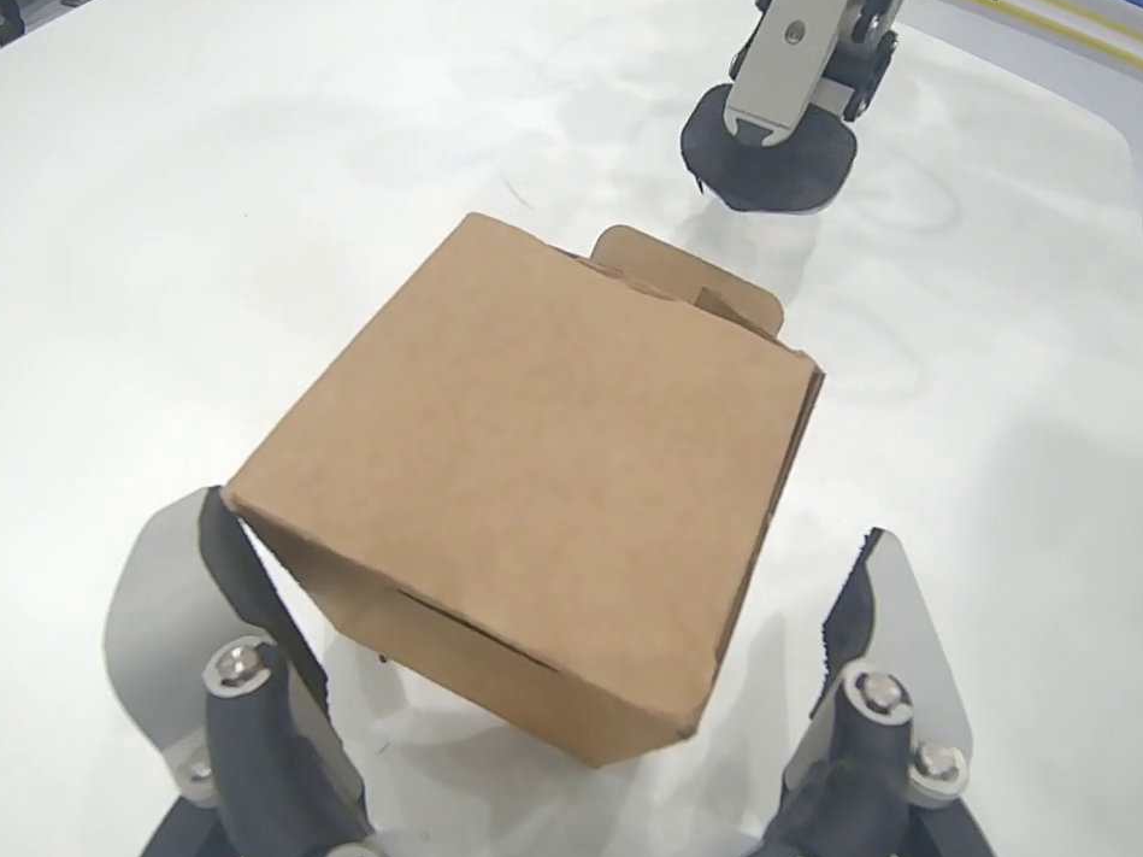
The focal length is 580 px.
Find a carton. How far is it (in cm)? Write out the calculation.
Location: (535, 488)
Edges: (343, 350), (753, 570)
Span in pixels = sqrt((753 - 343)**2 + (570 - 350)**2) = 465 px
True span ~ 7.9 cm
Depth = focal length * true span / span in pixels = 580 * 7.9 / 465 = 9.9 cm
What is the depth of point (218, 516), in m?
0.10
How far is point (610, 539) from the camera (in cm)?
9.1
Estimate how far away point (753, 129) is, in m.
0.17
